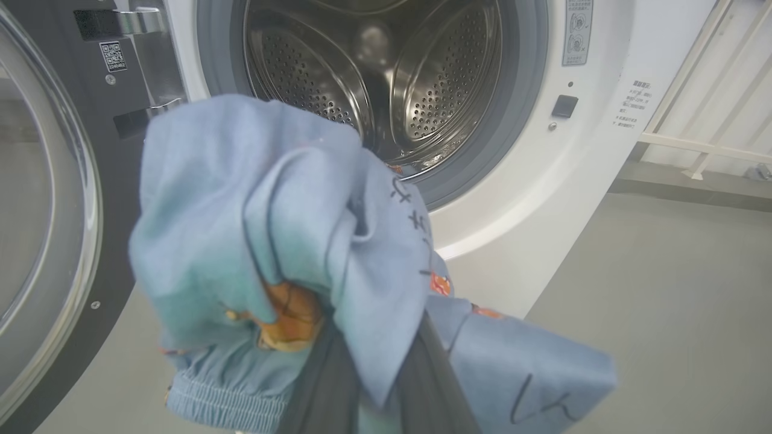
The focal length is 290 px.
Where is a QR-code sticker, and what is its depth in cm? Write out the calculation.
Location: (113, 56)
Opposite edges: (108, 42), (118, 71)
Span in the image = √((118 - 108)² + (71 - 42)²) = 31 px
Actual span ≈ 2.0 cm
Distance from the camera = focal length · actual span / span in the image = 290 · 2.0 / 31 = 18.7 cm
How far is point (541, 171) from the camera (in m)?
0.337
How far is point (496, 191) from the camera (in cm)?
35.4
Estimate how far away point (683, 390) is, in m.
0.511
